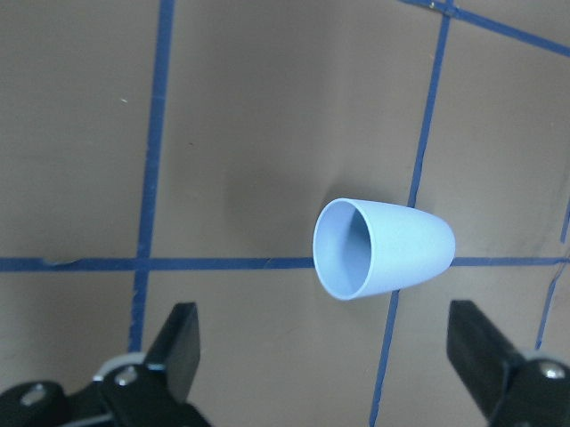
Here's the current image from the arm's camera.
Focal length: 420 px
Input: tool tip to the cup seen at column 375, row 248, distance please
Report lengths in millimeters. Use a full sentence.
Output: The gap between the jaw tips and the cup seen at column 375, row 248 is about 146 millimeters.
